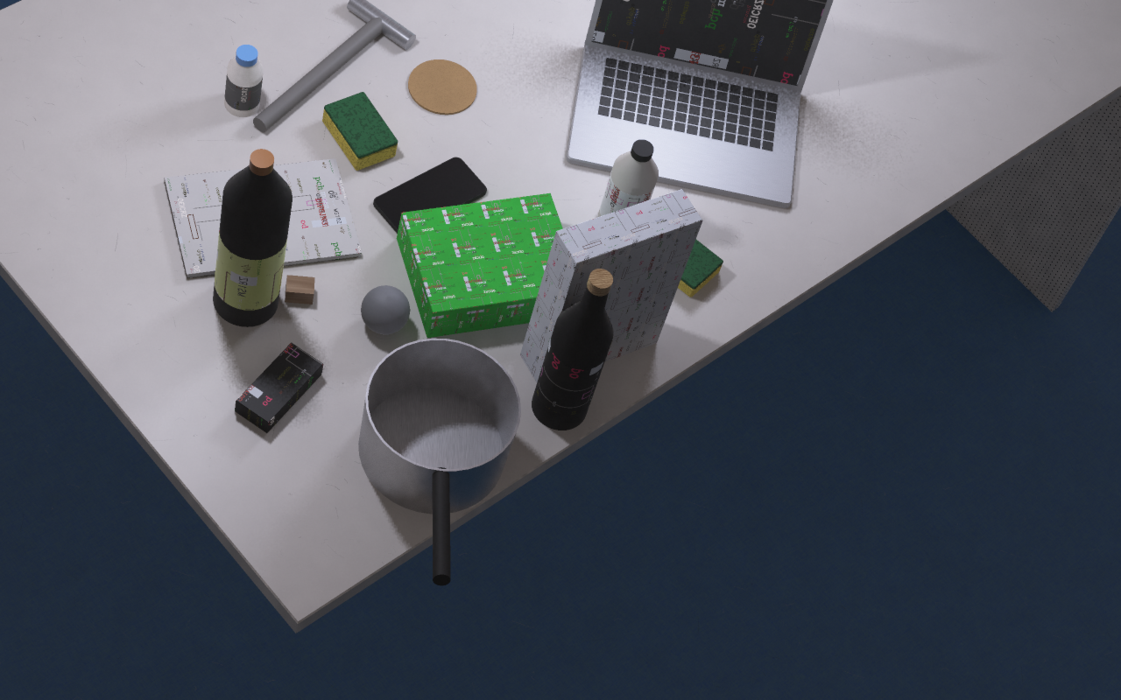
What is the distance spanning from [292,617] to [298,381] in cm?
33.2

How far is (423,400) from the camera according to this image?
3170mm

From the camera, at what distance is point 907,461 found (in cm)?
426.2

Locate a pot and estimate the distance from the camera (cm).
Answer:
(438, 431), 314.7 cm

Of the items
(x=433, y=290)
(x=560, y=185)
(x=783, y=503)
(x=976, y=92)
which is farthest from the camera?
(x=783, y=503)

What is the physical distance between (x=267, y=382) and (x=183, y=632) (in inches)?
33.69

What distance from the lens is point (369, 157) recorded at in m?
3.35

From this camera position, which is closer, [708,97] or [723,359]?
[708,97]

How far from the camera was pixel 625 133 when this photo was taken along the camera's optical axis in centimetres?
347.5

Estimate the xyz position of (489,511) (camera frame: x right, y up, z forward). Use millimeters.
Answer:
(-120, -275, 4055)

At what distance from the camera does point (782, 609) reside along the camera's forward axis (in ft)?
13.29

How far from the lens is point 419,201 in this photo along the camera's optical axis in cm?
334.6

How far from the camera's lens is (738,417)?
4.25 m

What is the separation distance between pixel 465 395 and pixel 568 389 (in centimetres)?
15.8

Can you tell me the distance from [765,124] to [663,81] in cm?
16.5

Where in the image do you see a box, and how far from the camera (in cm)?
(477, 262), 323.9 cm

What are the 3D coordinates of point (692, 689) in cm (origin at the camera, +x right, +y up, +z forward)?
(21.7, -56.0, 393.6)

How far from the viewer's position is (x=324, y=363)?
3.18 metres

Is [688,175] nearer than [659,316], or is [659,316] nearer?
[659,316]
